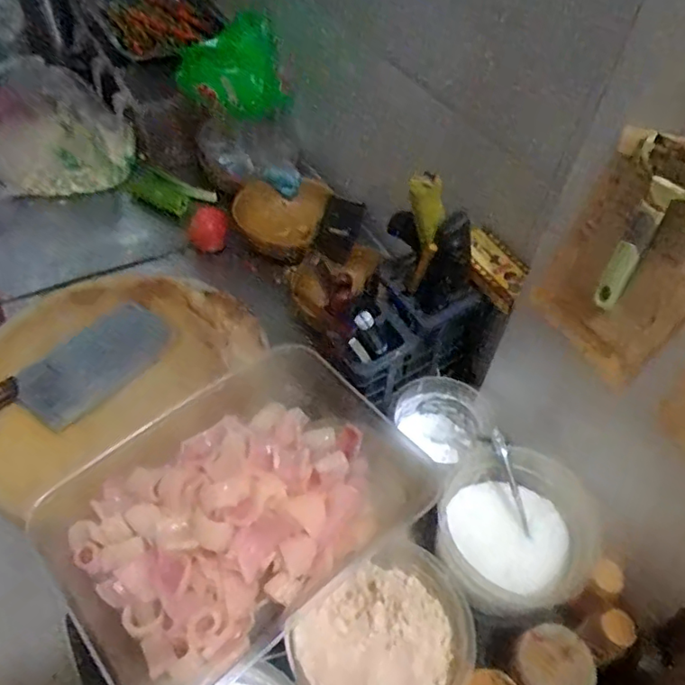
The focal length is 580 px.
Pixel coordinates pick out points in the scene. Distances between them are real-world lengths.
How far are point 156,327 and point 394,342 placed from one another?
17.80 inches

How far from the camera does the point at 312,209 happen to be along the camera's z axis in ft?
3.70

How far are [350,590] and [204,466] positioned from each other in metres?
0.20

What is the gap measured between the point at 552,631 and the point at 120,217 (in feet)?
3.28

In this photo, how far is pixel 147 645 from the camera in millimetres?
520

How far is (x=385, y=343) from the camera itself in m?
0.70

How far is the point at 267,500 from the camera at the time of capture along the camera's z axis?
0.58 m

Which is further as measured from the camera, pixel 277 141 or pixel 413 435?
pixel 277 141

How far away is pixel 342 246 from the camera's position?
39.69 inches

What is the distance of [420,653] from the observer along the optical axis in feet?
1.86

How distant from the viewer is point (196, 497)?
1.959 feet

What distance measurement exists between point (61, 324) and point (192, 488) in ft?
1.33

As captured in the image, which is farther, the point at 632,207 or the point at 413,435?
the point at 413,435

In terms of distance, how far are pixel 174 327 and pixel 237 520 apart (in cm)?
48.9

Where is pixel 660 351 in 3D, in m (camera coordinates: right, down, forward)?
(0.281, 0.008, 0.512)

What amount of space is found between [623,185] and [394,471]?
1.226 feet

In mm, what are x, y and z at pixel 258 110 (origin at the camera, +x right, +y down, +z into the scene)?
(-152, -419, 1047)

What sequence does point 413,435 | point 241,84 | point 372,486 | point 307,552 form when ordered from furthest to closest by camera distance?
1. point 241,84
2. point 413,435
3. point 372,486
4. point 307,552

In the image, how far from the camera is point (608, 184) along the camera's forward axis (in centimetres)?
49.4

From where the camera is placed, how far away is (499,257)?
27.62 inches

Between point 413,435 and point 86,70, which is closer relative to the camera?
point 413,435

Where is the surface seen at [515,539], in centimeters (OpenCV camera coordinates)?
(21.1, 24.1, 71.0)

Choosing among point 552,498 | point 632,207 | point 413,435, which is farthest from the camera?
point 413,435
